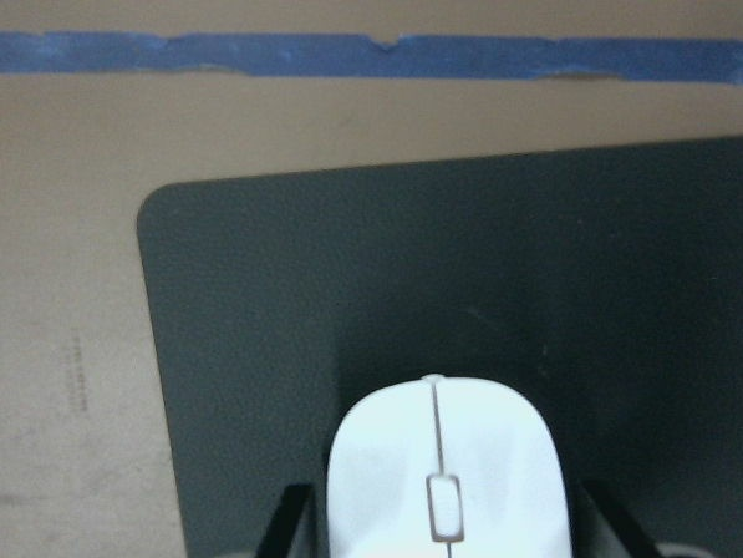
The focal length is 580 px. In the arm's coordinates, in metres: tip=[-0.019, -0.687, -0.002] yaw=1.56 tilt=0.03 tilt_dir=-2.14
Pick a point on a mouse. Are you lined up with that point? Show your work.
Mouse: at (446, 498)
Going straight down, the gripper lands at: (443, 507)
Offset right in the image ≈ 0.000 m
Offset up in the image ≈ 0.013 m
Image right, in the arm's axes = (cos(yaw), sin(yaw)) = (cos(1.56), sin(1.56)) = (0.011, 1.000)
Image up, in the arm's axes = (-sin(yaw), cos(yaw)) = (-1.000, 0.011)
Move = offset right * image right + offset up * image up = 0.000 * (0.011, 1.000) + 0.013 * (-1.000, 0.011) = (-0.013, 0.000) m
Target = tip + move = (-0.019, -0.687) + (-0.013, 0.000) = (-0.032, -0.687) m
Length of the move = sqrt((-0.013)^2 + 0.000^2) = 0.013 m
Lined up (within 0.02 m)? 0.013 < 0.02, so yes
